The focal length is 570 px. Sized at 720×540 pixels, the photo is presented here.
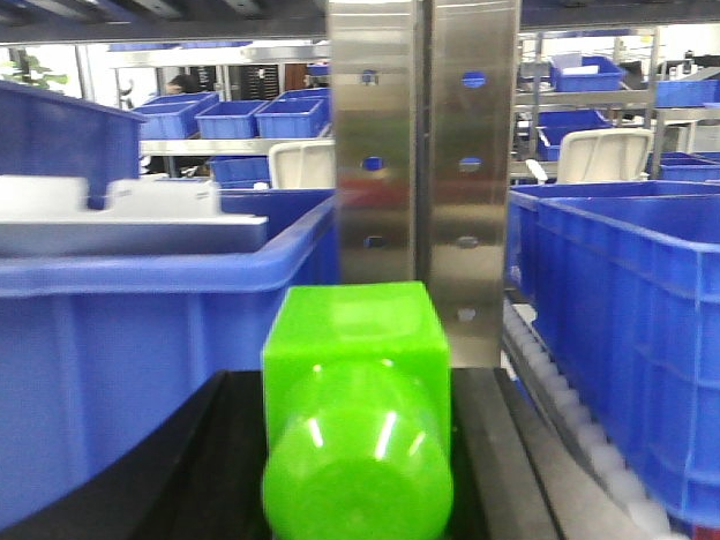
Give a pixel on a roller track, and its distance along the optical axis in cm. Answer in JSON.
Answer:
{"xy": [571, 410], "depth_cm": 49.2}

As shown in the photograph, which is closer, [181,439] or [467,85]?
[181,439]

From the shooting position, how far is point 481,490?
0.079 meters

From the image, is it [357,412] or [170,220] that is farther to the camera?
[170,220]

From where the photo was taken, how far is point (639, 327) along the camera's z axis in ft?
1.237

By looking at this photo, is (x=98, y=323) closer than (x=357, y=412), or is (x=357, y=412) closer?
(x=357, y=412)

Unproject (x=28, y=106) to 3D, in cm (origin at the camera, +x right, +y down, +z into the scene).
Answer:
(-42.7, -21.0, 71.9)

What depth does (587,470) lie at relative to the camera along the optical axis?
48.8 cm

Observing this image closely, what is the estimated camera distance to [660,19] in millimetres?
1044

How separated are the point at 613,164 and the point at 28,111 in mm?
2407

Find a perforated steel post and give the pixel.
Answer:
[415, 166]

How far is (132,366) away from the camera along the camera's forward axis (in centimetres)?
28.0

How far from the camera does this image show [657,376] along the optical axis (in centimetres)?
36.0

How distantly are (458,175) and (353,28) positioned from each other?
101 mm

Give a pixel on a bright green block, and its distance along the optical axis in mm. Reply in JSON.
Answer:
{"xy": [354, 375], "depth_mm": 88}

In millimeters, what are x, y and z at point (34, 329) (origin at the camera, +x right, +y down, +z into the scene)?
(-156, 28, 272)

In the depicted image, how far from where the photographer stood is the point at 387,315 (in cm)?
10.3

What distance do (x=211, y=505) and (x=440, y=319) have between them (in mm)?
285

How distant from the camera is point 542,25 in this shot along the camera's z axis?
105.4cm

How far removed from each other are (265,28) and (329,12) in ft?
2.179
